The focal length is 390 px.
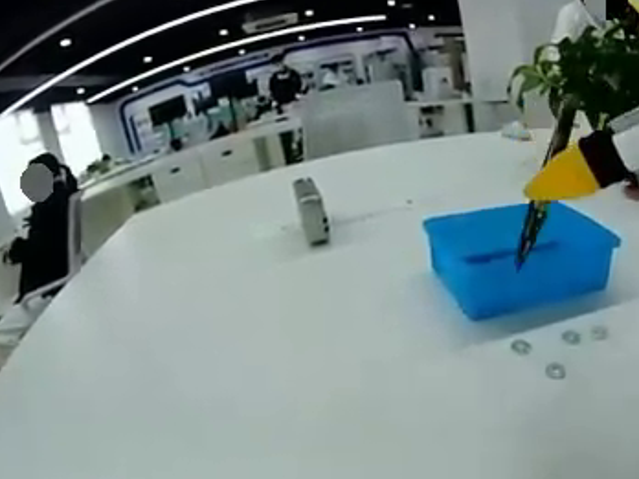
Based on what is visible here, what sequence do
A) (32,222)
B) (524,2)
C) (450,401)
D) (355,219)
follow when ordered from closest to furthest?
(450,401), (355,219), (32,222), (524,2)

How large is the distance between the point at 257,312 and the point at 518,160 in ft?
2.210

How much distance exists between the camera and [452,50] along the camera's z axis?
15.342ft

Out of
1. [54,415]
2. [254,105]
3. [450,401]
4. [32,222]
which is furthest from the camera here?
[254,105]

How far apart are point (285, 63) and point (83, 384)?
5453 millimetres

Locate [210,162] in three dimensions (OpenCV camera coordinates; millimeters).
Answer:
(-743, -543, 2557)

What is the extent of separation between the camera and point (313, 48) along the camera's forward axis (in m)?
5.085

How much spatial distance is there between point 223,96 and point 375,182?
16.321 ft

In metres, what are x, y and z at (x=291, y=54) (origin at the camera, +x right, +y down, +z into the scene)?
(-0.441, -2.660, 5.087)

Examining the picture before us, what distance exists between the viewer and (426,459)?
0.195 metres

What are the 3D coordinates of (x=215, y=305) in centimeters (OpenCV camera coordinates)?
(-12.0, 7.3, 43.2)

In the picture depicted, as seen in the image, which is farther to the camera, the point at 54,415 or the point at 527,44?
the point at 527,44

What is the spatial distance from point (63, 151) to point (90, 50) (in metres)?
1.596

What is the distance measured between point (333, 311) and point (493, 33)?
3.274 meters

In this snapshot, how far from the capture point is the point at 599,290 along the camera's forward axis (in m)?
0.300

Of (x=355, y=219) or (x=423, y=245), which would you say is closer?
(x=423, y=245)

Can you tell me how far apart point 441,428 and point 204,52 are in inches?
230.22

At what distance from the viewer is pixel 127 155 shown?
17.618 feet

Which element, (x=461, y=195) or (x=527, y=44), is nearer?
(x=461, y=195)

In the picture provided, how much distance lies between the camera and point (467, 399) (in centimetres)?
23.0

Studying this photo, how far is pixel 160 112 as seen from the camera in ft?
16.121

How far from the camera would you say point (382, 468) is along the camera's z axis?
196mm

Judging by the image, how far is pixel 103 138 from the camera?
5.165 m
